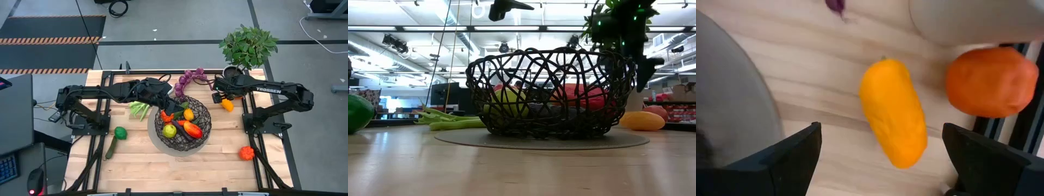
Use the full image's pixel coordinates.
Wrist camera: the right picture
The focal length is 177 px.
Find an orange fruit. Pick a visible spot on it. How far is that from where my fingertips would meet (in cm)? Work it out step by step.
Where the fingertips would meet: pixel (886, 130), depth ≈ 10.9 cm
Orange fruit: pixel (990, 81), depth ≈ 15.2 cm
Ahead = object depth − fingertip depth = 15.2 − 10.9 = 4.3 cm
Right of the fingertips ≈ 9.5 cm
Down from the fingertips ≈ -3.4 cm
Distance = √(ahead² + right² + down²) = √(4.3² + 9.5² + (-3.4)²) = 11.0 cm
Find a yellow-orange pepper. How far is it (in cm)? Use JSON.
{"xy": [894, 114], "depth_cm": 15.9}
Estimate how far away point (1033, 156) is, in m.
0.06
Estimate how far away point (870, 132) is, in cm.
21.3
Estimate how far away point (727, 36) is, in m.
0.19
